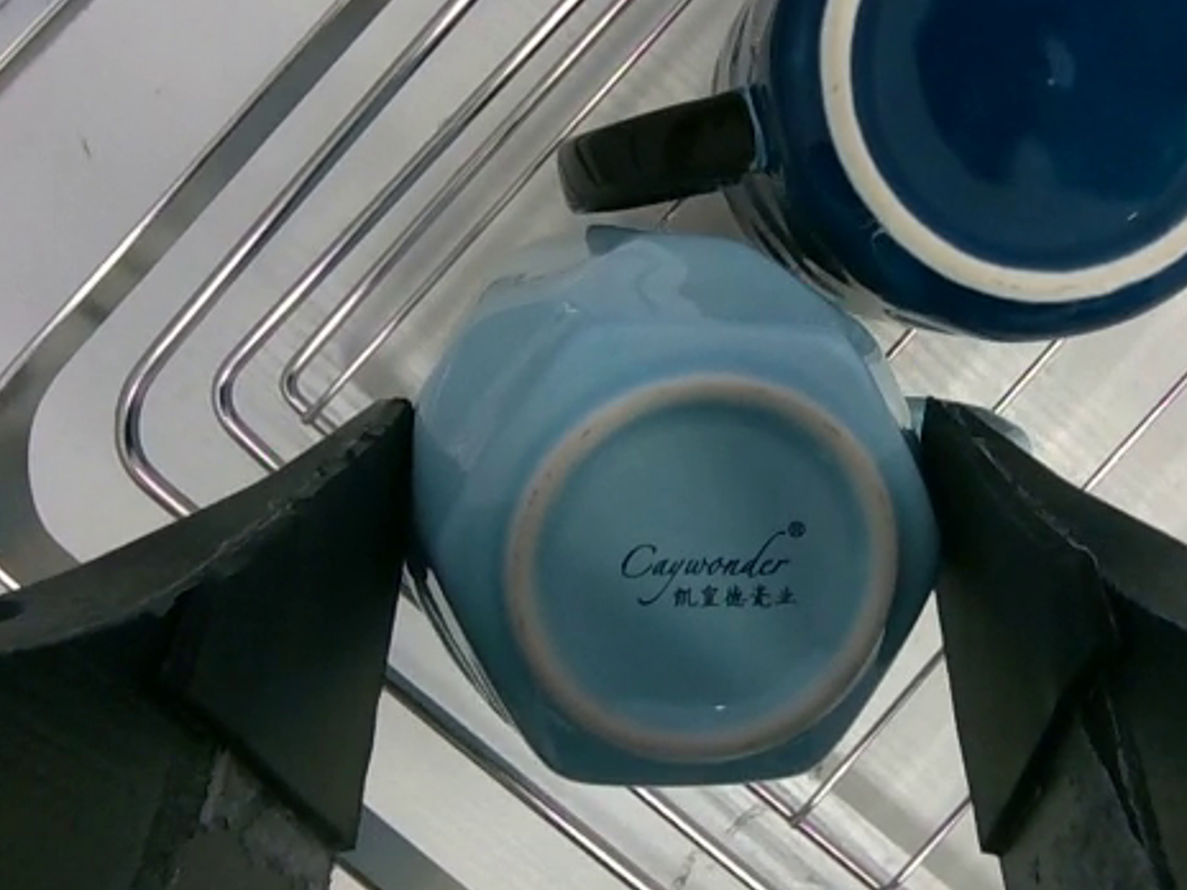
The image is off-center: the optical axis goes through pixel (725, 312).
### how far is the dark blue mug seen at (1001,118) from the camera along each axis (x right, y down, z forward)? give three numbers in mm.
(41, -28, 147)

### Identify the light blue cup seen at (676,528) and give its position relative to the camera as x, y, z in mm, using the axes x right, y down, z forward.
(-6, 25, 116)

